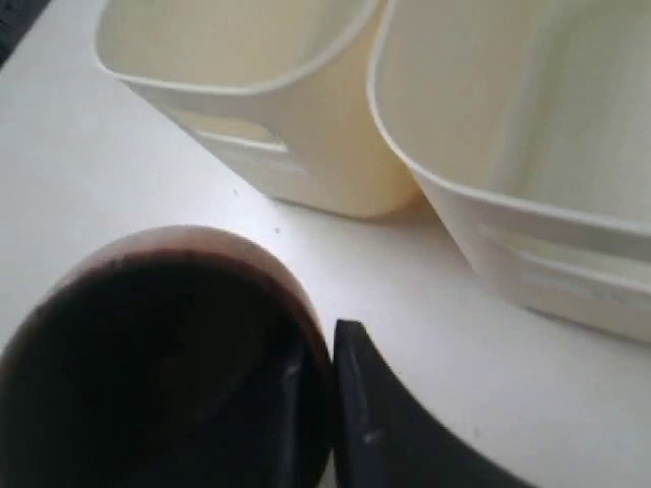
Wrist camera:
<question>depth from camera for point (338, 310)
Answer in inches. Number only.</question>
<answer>12.3</answer>
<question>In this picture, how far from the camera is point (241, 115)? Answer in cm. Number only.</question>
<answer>23.0</answer>
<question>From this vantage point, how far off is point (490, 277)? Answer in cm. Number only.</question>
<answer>24.2</answer>
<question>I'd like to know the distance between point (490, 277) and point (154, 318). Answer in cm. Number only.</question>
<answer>16.7</answer>
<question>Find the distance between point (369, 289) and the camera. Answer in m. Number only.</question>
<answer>0.310</answer>
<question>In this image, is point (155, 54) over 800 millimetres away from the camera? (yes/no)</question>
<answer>no</answer>
